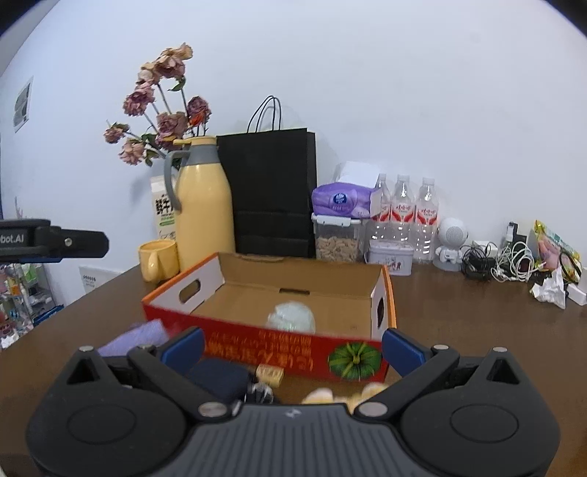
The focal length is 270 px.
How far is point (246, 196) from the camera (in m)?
0.660
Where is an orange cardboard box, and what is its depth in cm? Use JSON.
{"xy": [235, 339], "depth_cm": 31.0}
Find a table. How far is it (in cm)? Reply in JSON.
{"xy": [459, 316], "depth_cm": 42.0}
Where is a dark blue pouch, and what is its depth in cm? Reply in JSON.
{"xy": [218, 378], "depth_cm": 25.6}
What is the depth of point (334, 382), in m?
0.298
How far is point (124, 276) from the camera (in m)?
0.604
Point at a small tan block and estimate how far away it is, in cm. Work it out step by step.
Position in the image: (270, 374)
Edges: (255, 373), (283, 378)
Size in pixels = √((283 - 255)² + (378 - 373)²) = 28 px
Physical size ≈ 3.2 cm
Distance = focal length × physical size / size in pixels = 270 × 3.2 / 28 = 30.9 cm
